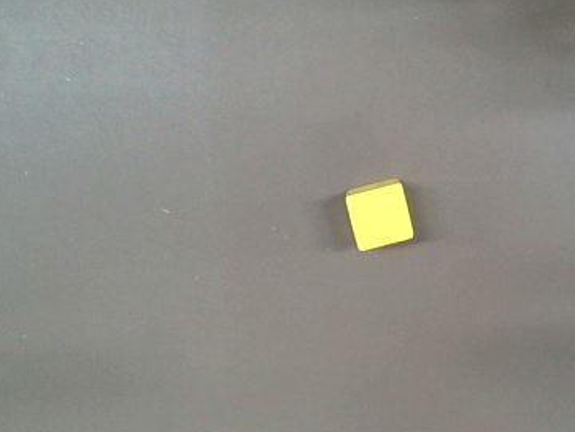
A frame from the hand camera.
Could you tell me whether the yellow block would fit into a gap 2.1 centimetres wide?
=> nope
